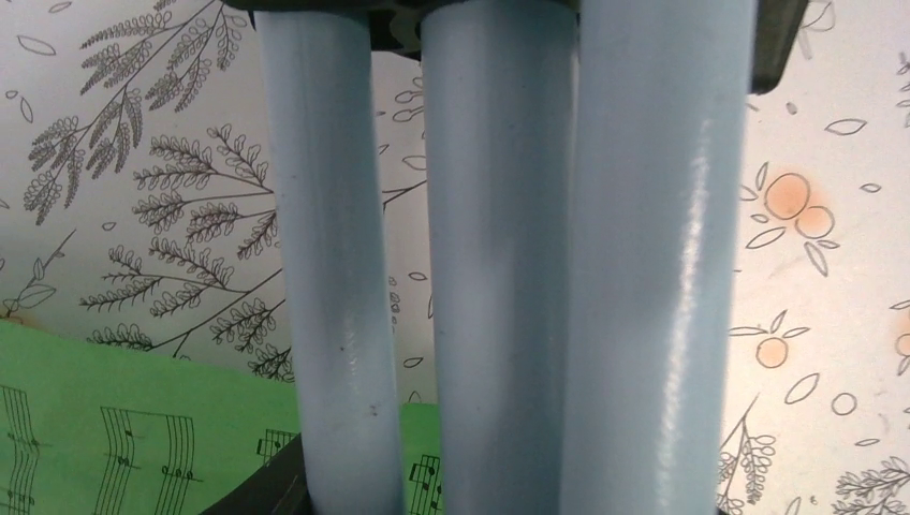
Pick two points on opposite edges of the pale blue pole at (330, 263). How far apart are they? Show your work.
Real span ≈ 1.3 cm
Edges: (284, 267), (383, 259)
Span in the image = sqrt((383 - 284)^2 + (267 - 259)^2) = 99 px
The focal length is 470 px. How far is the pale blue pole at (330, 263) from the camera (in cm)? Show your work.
Distance from the camera = focal length * real span / span in the image = 470 * 1.3 / 99 = 6.2 cm
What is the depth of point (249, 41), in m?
0.135
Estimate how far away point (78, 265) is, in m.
0.137
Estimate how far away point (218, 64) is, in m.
0.135
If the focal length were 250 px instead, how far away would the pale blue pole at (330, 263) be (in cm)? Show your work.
Distance from the camera = focal length * real span / span in the image = 250 * 1.3 / 99 = 3.3 cm
